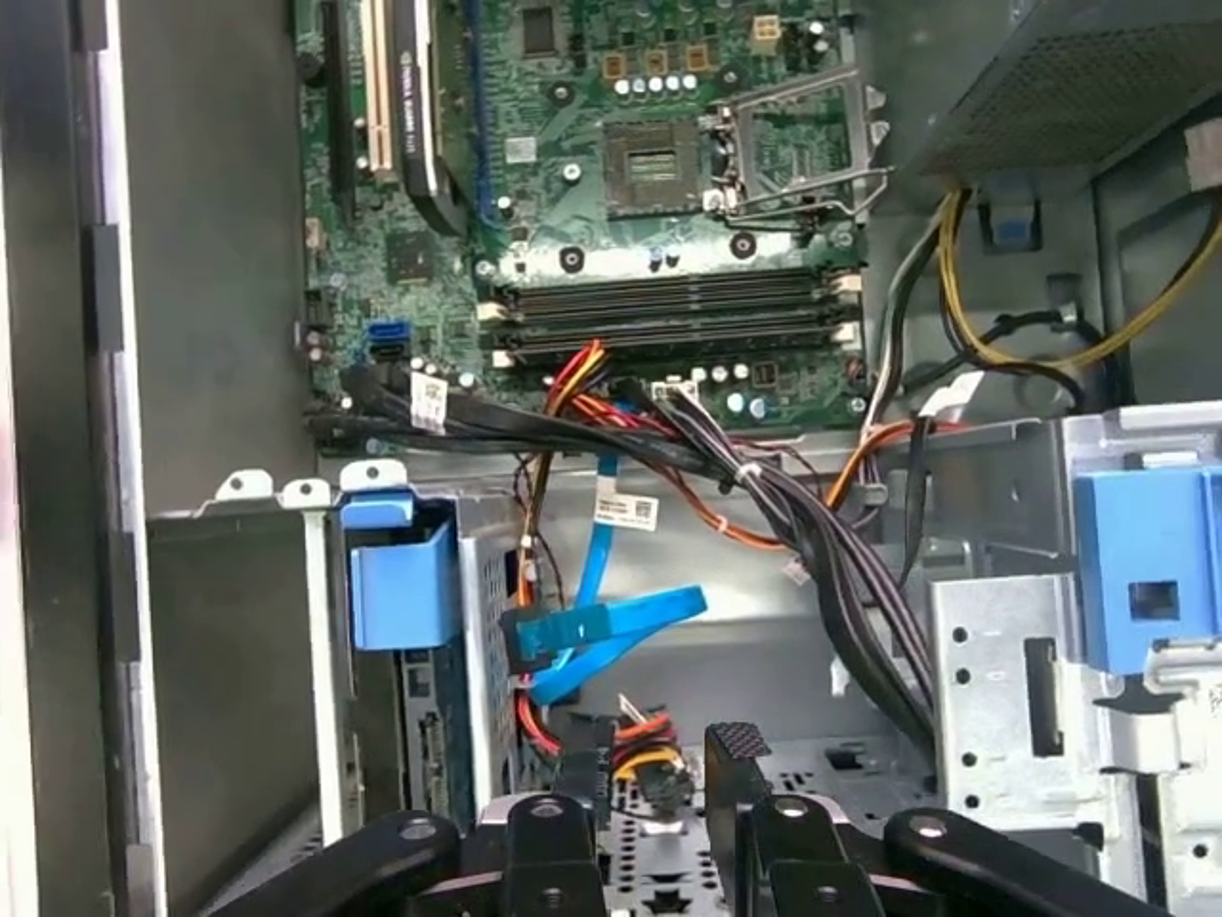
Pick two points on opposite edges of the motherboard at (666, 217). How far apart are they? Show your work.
True span ≈ 24.6 cm
Opposite edges: (306, 217), (862, 217)
Apparent span = 862 − 306 = 556 px
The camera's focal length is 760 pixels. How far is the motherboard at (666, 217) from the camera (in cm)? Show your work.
Depth = focal length × true span ÷ apparent span = 760 × 24.6 ÷ 556 = 33.6 cm
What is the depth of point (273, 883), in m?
0.094
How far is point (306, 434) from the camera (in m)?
0.329
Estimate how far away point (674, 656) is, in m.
0.344
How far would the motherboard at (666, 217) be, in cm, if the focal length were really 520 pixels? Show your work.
Depth = focal length × true span ÷ apparent span = 520 × 24.6 ÷ 556 = 23.0 cm
